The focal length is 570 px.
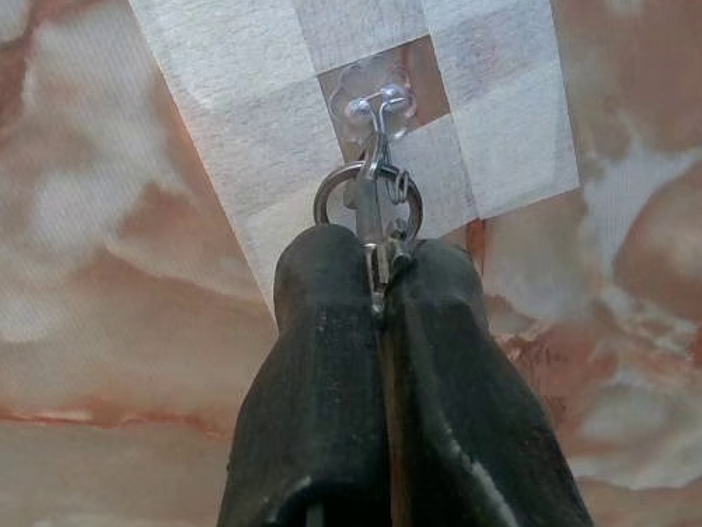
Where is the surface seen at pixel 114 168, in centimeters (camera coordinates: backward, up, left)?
(-12.5, 2.1, 5.3)

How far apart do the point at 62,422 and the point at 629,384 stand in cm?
18.7

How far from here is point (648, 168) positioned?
16.6 cm

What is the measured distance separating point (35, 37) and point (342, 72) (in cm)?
6.4

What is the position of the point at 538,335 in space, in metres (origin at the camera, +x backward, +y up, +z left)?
(-0.183, -0.023, -0.060)

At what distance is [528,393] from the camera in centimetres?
6.9

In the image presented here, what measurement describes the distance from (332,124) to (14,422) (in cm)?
11.4

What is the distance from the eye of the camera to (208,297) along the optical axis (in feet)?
0.478

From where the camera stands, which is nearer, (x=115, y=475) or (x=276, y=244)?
(x=276, y=244)

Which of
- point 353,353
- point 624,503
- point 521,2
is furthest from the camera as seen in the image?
point 624,503

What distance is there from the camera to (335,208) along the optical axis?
14.3cm

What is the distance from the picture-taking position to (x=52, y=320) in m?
0.137

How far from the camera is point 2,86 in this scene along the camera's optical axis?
0.112 meters

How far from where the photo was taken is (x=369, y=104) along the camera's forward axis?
132 mm

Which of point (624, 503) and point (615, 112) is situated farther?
point (624, 503)

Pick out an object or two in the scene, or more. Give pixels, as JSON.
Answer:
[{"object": "clear hook", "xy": [376, 110]}]

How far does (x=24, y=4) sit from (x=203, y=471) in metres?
0.133

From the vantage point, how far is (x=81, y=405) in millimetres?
150
